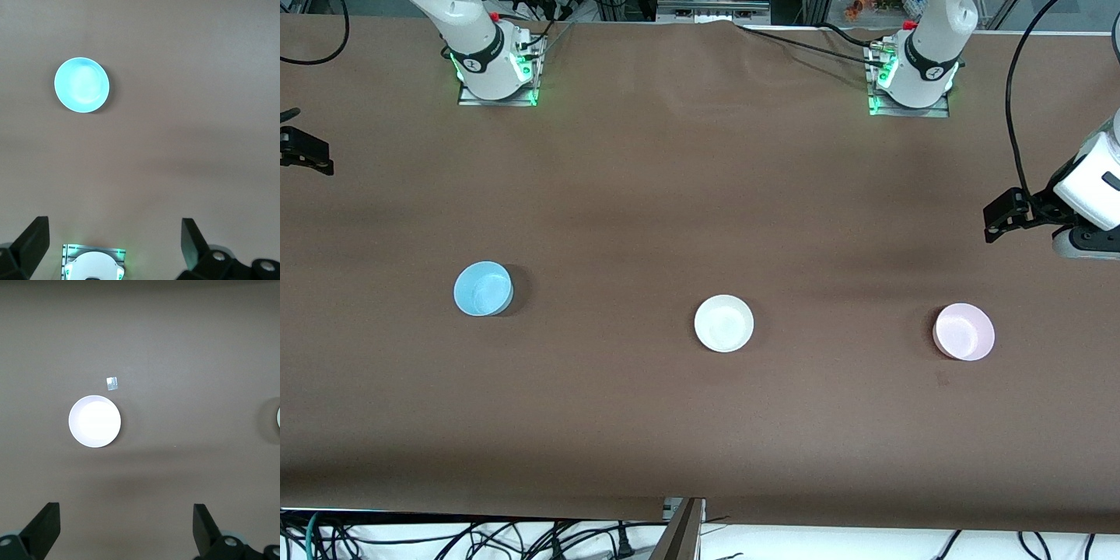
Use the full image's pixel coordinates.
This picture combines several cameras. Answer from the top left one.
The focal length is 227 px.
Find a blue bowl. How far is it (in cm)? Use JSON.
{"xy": [82, 84], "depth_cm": 53.7}
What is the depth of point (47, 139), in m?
0.580
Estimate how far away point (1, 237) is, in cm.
67.7
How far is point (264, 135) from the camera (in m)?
0.595
